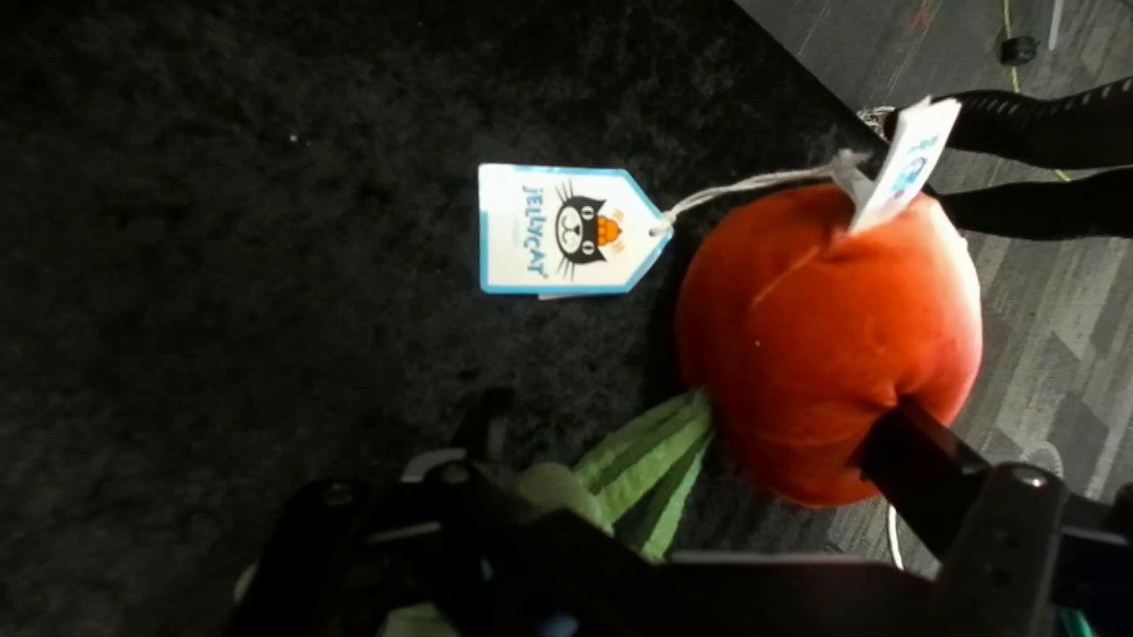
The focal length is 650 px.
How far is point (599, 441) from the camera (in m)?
0.19
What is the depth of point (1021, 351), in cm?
181.0
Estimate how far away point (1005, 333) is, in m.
1.78
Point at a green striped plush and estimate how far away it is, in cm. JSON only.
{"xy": [651, 450], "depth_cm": 17.9}
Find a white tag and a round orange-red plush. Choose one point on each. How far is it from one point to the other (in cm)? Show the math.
White tag: pixel (558, 231), depth ≈ 17.6 cm
Round orange-red plush: pixel (823, 327), depth ≈ 14.9 cm
Gap in the image plane ≈ 6.7 cm
Depth gap = 17.6 - 14.9 = 2.7 cm
Distance = √(gap in the image plane² + depth gap²) = √(6.7² + 2.7²) = 7.2 cm
